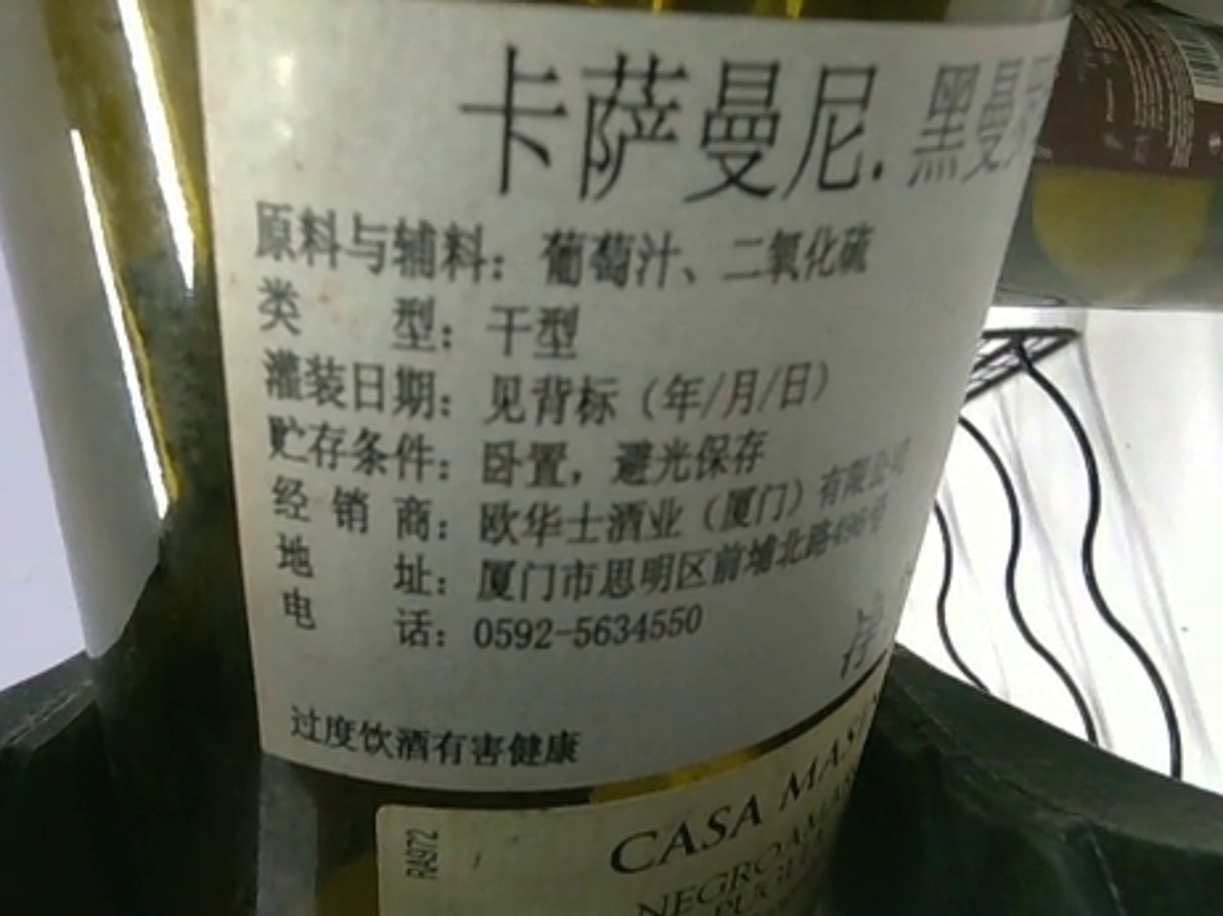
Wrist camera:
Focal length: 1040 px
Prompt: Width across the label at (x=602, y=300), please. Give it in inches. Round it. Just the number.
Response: 2

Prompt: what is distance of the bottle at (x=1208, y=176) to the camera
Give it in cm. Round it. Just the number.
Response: 24

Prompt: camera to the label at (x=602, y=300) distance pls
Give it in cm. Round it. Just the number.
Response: 6

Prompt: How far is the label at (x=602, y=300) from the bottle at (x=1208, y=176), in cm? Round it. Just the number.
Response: 24

